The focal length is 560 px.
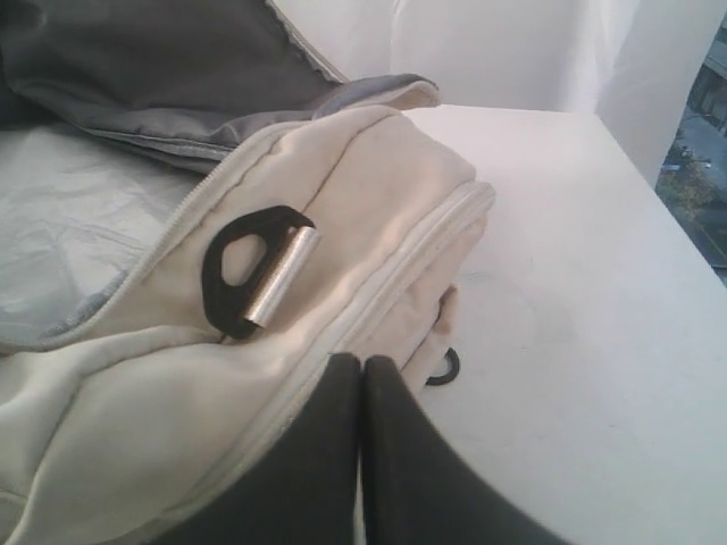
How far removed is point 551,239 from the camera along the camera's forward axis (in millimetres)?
461

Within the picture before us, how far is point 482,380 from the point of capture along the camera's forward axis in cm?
33.4

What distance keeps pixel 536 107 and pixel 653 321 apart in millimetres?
463

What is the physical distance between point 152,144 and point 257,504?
0.319m

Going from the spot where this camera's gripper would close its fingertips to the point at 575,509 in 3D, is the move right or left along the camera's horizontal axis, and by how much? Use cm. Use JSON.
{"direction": "right", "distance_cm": 10.3}

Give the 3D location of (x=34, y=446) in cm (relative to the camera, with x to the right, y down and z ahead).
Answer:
(-7.2, 4.4, 12.5)

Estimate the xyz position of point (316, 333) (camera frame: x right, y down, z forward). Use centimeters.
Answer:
(-1.4, 2.6, 17.2)

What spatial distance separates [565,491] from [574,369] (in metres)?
0.085

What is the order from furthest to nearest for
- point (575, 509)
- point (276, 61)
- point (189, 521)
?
1. point (276, 61)
2. point (575, 509)
3. point (189, 521)

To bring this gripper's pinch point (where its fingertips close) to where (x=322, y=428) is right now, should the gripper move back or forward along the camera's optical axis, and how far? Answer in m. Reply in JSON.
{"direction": "back", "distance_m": 0.035}

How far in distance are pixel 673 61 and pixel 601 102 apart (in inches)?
3.67

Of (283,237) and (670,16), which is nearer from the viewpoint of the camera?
(283,237)

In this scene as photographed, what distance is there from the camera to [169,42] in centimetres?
42.2

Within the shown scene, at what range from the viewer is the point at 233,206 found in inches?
7.77

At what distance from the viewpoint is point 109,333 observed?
0.175m

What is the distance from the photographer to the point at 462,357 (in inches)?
13.73

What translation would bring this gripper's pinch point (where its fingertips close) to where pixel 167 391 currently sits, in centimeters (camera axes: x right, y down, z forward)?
(-5.0, 0.5, 2.6)

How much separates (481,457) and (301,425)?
23.1cm

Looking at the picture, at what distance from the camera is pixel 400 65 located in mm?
752

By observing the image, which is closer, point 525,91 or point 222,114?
point 222,114

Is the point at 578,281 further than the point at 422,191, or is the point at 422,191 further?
the point at 578,281

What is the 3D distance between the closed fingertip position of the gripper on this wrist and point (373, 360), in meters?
0.013

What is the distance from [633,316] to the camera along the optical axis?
0.386 meters

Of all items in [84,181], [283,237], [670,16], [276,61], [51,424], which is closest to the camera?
[51,424]

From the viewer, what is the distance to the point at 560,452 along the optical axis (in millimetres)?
296

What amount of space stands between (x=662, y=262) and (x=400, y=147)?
12.02 inches

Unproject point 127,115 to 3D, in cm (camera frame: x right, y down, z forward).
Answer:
(-14.9, -8.5, 36.0)
